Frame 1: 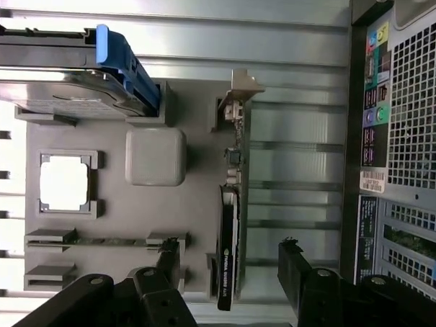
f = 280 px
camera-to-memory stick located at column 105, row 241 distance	26.6 cm.
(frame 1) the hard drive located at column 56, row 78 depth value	13.0 cm.
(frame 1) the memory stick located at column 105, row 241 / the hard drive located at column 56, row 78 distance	17.9 cm.
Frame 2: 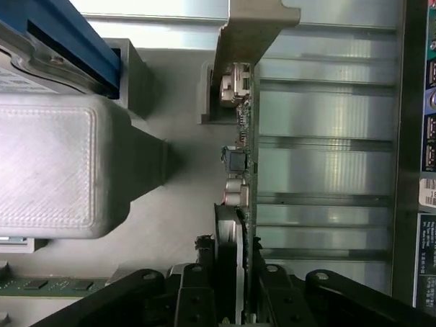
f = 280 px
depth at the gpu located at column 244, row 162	13.5 cm.
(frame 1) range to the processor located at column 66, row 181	25.8 cm.
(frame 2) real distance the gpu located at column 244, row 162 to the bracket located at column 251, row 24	6.9 cm.
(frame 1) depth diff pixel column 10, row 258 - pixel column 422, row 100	8.2 cm.
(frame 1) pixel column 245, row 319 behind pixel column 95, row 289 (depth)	19.7 cm.
